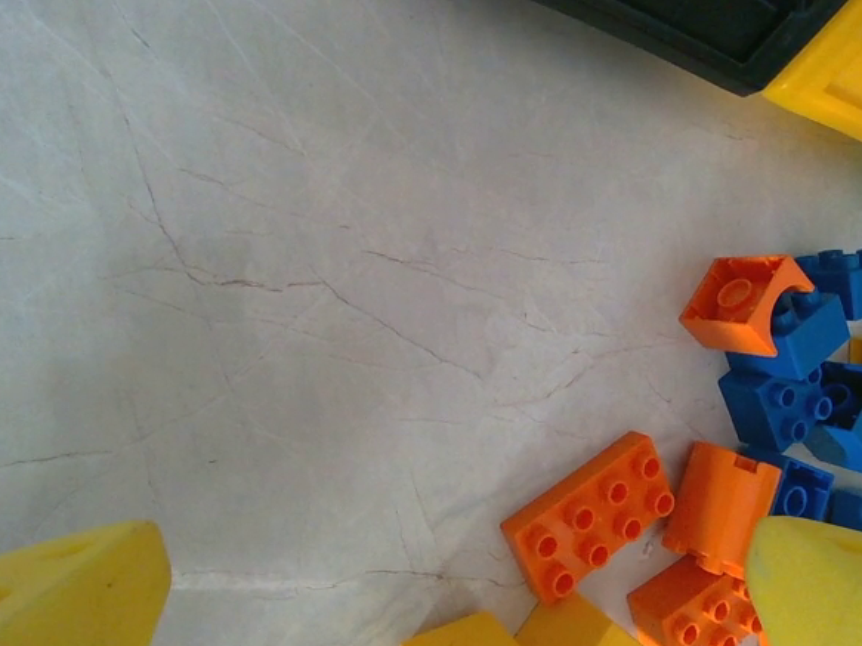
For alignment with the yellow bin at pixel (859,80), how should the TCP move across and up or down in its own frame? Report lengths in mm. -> 136 millimetres right; 63 millimetres up
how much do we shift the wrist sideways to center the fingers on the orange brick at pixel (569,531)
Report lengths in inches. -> 1.6 inches right
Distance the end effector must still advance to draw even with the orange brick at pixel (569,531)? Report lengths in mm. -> 81 millimetres
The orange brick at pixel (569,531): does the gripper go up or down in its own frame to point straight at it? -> down
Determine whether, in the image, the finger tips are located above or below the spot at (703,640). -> above
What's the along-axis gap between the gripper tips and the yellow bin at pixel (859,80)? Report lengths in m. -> 0.141 metres
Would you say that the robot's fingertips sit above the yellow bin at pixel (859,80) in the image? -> no
